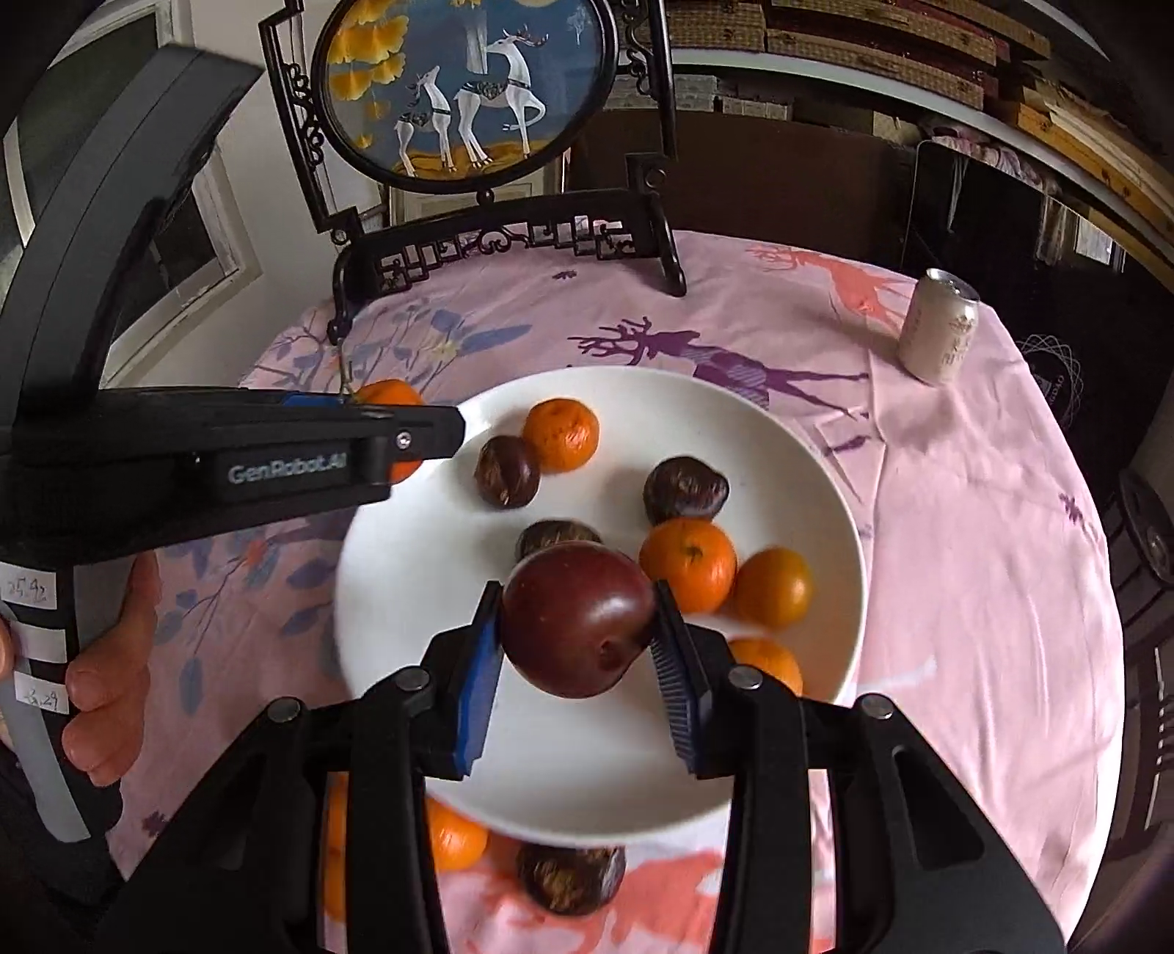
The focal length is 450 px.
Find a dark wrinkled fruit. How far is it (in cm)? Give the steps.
Location: (682, 485)
Opposite edges: (643, 493), (729, 484)
Apparent span = √((729 - 643)² + (493 - 484)²) = 86 px
Actual span ≈ 4.4 cm
Distance = focal length · actual span / apparent span = 450 · 4.4 / 86 = 23.0 cm
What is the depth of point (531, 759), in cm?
16.1
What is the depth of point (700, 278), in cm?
42.3
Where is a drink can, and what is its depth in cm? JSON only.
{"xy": [943, 310], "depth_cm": 24.8}
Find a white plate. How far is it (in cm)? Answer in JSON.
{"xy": [588, 770], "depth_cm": 15.6}
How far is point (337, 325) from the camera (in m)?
0.422
